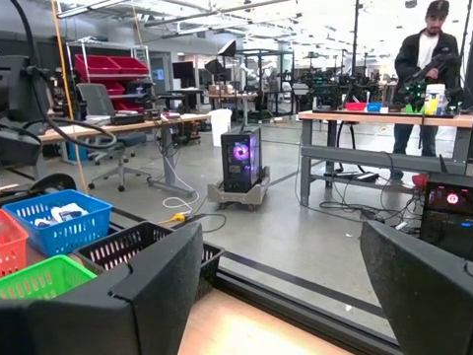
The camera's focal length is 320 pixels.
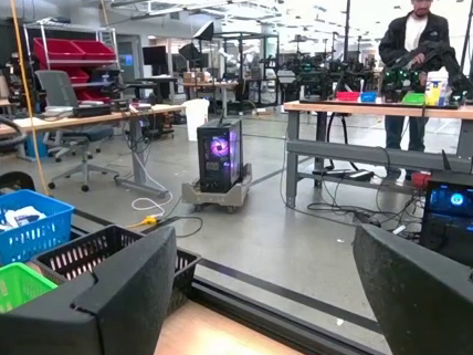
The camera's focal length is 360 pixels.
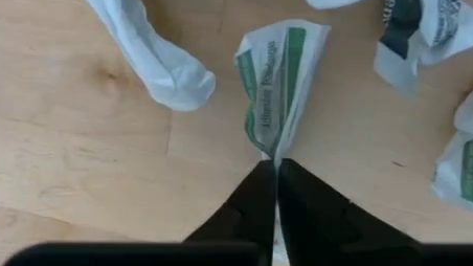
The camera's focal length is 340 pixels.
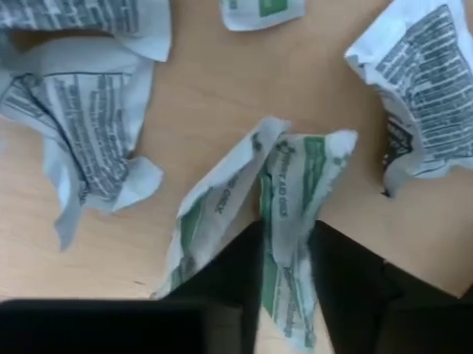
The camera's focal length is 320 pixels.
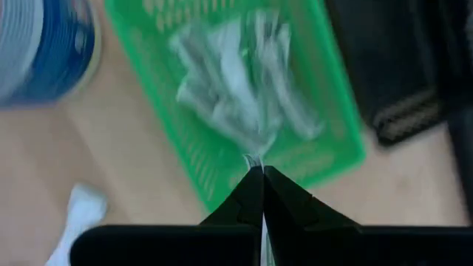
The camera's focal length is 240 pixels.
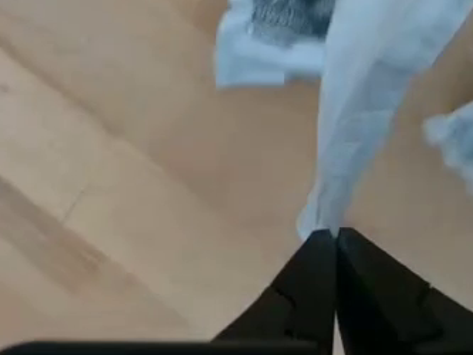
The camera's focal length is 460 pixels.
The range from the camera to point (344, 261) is 0.08 meters.
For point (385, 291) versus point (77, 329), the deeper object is point (77, 329).
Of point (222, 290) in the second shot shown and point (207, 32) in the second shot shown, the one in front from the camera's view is point (222, 290) in the second shot shown.
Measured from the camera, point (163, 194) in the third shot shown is 0.13 meters away.
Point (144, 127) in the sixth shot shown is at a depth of 0.16 meters.
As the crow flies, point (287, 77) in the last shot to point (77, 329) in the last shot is 0.14 meters.
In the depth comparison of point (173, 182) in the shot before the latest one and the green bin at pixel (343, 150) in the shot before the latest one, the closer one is the green bin at pixel (343, 150) in the shot before the latest one.
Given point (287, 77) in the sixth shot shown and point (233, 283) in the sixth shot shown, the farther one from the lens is point (233, 283) in the sixth shot shown.
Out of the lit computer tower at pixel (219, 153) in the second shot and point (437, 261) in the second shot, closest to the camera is point (437, 261) in the second shot.
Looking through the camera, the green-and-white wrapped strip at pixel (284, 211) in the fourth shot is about 0.10 meters away.
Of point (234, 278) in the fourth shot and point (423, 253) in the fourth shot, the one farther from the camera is point (423, 253) in the fourth shot.
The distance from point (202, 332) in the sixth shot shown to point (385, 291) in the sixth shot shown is 0.13 meters.
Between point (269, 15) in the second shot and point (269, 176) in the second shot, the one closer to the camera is point (269, 176) in the second shot.
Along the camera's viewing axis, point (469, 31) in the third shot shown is 0.08 meters out.
